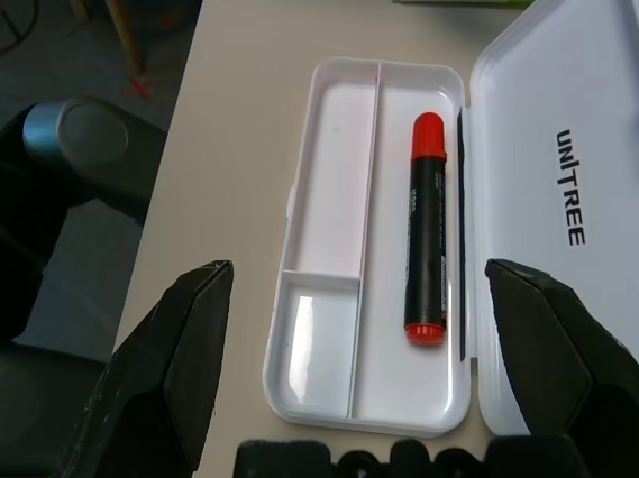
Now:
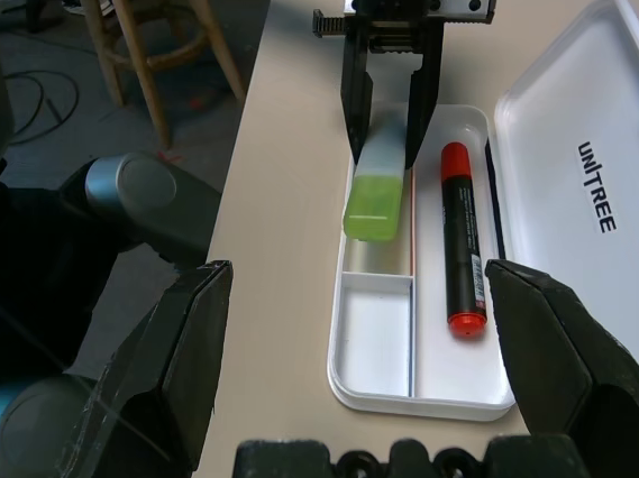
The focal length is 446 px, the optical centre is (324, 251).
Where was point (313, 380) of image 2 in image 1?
[247, 392]
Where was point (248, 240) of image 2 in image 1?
[184, 226]
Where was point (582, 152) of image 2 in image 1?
[560, 141]
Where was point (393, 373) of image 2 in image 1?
[333, 385]
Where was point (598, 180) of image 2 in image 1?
[573, 179]
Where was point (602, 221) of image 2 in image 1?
[571, 231]
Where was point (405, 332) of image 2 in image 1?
[350, 339]
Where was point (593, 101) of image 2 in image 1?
[580, 80]
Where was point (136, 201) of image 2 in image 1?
[82, 154]
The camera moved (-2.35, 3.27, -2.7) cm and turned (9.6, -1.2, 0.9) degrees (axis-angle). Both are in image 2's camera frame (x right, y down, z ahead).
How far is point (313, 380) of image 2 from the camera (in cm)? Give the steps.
In image 1: (247, 392)
Lens distortion: small
Without the rotation = (247, 392) rotated by (-9.6, 1.2, -0.9) degrees = (254, 480)
Shift in y = 480 − 380 = 100 px
Pixels from centre = 480 − 251 = 229 px
Depth = (focal length × move down − pixels from centre × move ahead) ÷ shift = (446 × 3.27 − 229 × (-2.7)) ÷ 100 = (1458.42 − (-618.3)) ÷ 100 = 2076.72 ÷ 100 = 20.8 cm
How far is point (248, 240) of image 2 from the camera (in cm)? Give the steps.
In image 1: (184, 226)
Lens distortion: small
Without the rotation = (184, 226) rotated by (-9.6, 1.2, -0.9) degrees = (194, 303)
Shift in y = 303 − 240 = 63 px
Pixels from centre = 303 − 251 = 52 px
Depth = (focal length × move down − pixels from centre × move ahead) ÷ shift = (446 × 3.27 − 52 × (-2.7)) ÷ 63 = (1458.42 − (-140.4)) ÷ 63 = 1598.82 ÷ 63 = 25.4 cm
